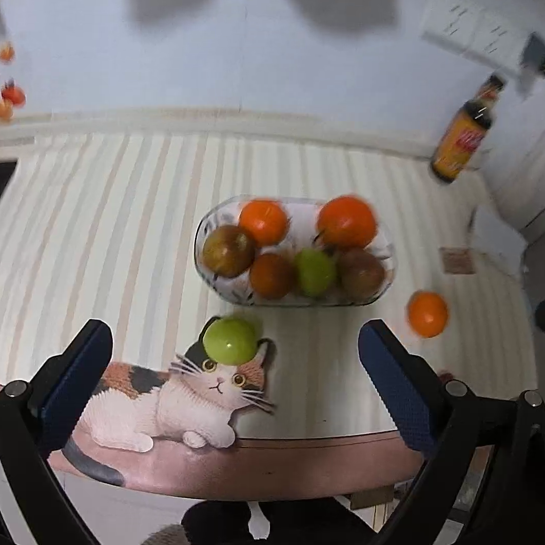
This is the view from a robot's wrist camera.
Taking horizontal pixel position as a number rising toward the right, does the loose green fruit at (230, 341) score higher than the loose orange at (428, 313)?
No
With zero at the image's left edge, would a horizontal ruler reading at the loose orange at (428, 313) exceed one at the loose green fruit at (230, 341)?
Yes
In pixel coordinates with the origin at the top-left and y increasing downward, which has the smaller y value: the dark sauce bottle at (463, 137) or the loose green fruit at (230, 341)?
The dark sauce bottle
Going by the picture, should the dark sauce bottle at (463, 137) be shifted right or left to make it less off-centre?
Left
